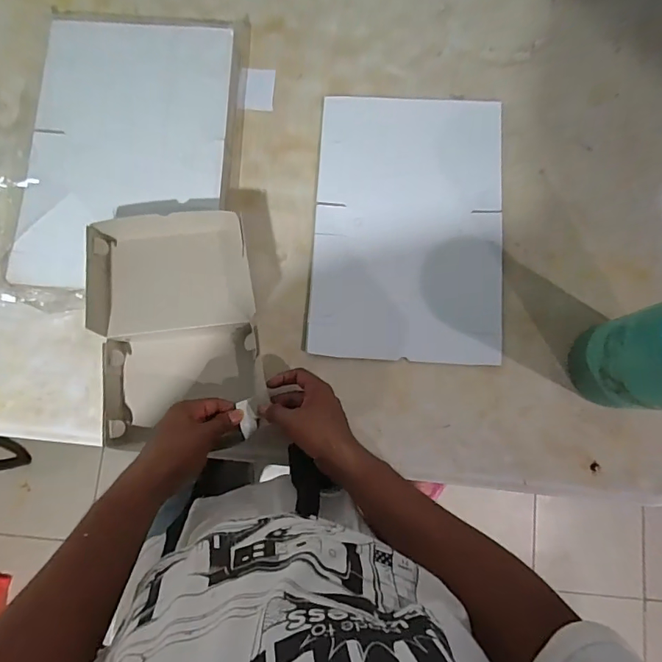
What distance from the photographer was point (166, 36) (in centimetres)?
55.2

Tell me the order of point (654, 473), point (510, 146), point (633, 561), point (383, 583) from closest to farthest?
1. point (383, 583)
2. point (654, 473)
3. point (510, 146)
4. point (633, 561)

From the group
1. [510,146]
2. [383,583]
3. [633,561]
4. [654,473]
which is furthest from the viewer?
[633,561]

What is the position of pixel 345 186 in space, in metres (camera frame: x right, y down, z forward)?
(0.019, -0.189, 0.579)

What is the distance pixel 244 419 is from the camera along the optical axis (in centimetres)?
49.1

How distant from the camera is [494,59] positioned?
1.955 feet

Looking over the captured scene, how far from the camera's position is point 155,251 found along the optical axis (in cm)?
51.7

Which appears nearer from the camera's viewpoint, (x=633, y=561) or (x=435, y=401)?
(x=435, y=401)

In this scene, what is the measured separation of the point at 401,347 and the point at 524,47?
0.436m

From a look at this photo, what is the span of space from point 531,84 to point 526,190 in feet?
0.489

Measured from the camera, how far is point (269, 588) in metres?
0.256

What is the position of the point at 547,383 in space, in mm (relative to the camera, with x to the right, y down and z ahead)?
(265, 64, 542)

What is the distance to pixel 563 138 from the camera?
578mm

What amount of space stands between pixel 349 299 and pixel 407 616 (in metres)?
0.368

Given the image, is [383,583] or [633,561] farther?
[633,561]

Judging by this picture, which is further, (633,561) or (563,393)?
(633,561)

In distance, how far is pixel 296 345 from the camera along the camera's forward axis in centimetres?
55.3

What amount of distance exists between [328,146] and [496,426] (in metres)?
0.413

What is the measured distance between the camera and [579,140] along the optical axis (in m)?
0.572

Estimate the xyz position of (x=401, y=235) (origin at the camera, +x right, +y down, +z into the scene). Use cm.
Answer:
(9.1, -12.2, 56.6)

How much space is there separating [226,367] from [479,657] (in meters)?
0.381

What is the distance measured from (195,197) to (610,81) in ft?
1.808

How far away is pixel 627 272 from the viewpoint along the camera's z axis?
561 millimetres
